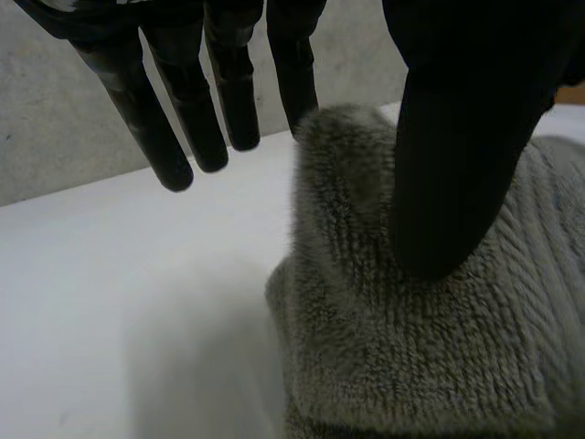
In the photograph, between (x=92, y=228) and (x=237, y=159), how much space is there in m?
0.26

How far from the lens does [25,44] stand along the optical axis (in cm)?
52.1

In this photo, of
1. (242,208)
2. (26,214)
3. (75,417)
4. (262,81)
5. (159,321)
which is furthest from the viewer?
(262,81)

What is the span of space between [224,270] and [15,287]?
0.20m

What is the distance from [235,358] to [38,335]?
0.508ft

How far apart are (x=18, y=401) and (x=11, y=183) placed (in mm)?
497

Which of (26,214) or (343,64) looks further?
(343,64)

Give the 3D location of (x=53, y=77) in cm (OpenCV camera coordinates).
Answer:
(-37.1, -22.5, 54.9)

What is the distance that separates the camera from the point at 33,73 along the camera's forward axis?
53.6 cm

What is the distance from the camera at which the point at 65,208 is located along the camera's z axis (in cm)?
51.3

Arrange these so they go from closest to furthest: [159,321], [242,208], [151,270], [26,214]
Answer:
1. [159,321]
2. [151,270]
3. [242,208]
4. [26,214]

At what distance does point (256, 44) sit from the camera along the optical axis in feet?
2.23

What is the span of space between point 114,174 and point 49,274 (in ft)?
1.12

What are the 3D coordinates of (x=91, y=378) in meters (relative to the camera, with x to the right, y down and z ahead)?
(-0.119, 0.092, 0.209)

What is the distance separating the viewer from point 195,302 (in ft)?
0.86

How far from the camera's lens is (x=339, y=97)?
2.642 feet

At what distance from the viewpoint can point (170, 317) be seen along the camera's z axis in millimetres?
250

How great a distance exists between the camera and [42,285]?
0.32 metres

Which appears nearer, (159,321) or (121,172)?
(159,321)

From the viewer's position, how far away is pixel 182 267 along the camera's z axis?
0.31m

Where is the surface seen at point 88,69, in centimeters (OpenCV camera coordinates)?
(-32.7, -24.5, 56.6)

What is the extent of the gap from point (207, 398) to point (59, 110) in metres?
0.57

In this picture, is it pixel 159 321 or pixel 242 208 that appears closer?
pixel 159 321
